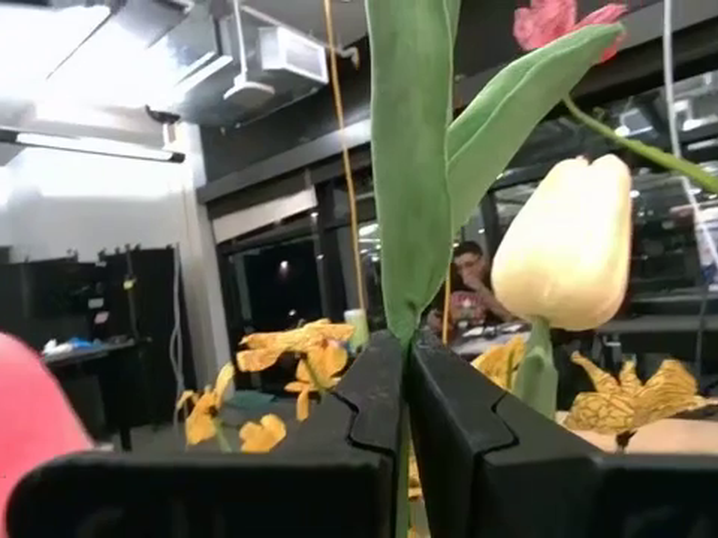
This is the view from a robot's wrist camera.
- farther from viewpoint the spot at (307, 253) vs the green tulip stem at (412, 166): the spot at (307, 253)
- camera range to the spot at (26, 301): 2.63 meters
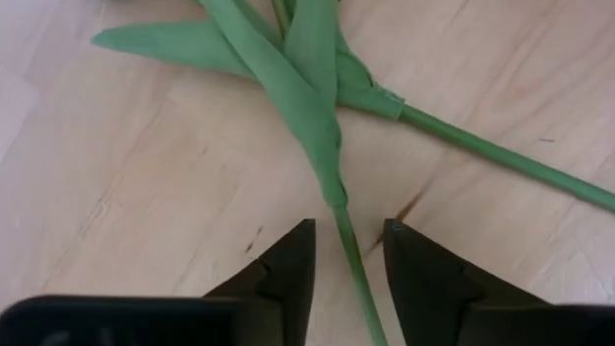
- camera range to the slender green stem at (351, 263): 0.11 meters
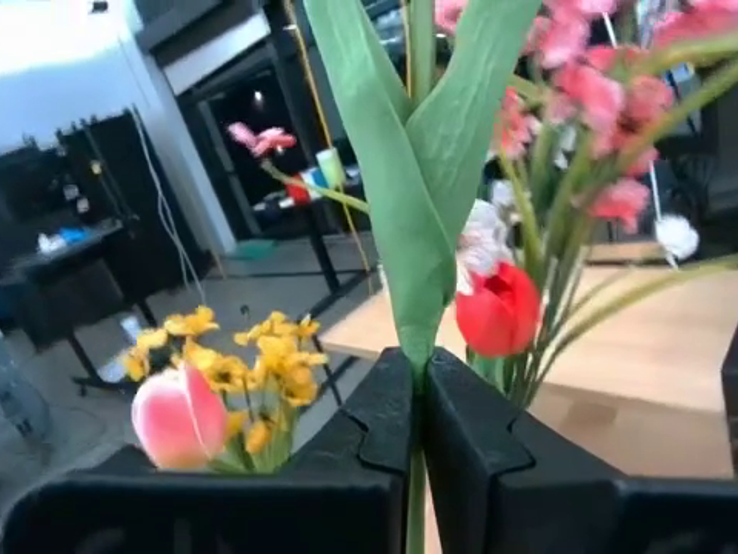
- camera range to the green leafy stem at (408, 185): 0.10 meters
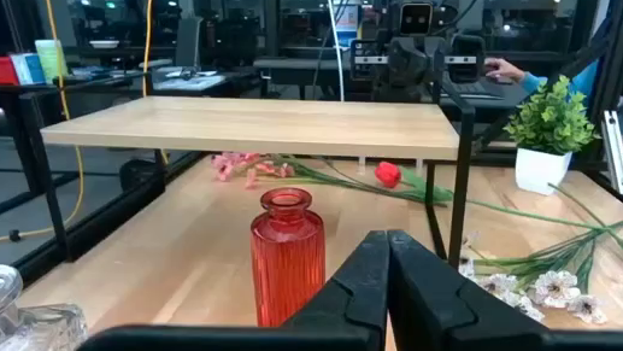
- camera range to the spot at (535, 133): 0.56 meters
